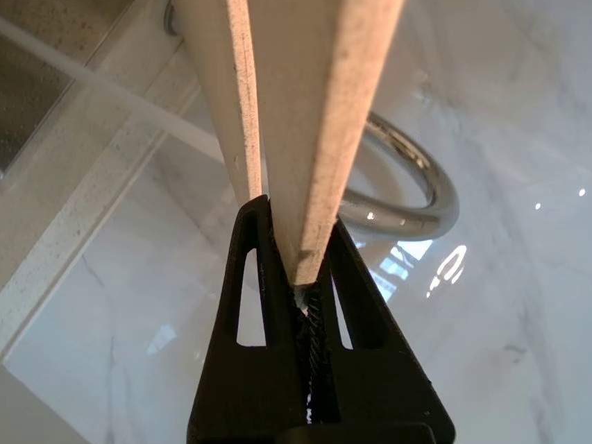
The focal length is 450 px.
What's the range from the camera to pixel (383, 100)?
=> Around 19.0 inches
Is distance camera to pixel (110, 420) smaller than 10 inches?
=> No
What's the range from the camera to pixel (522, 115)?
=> Around 18.8 inches
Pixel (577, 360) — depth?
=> Around 17.5 inches
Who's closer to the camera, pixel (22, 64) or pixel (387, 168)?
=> Pixel (22, 64)
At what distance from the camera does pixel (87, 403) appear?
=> Around 17.8 inches
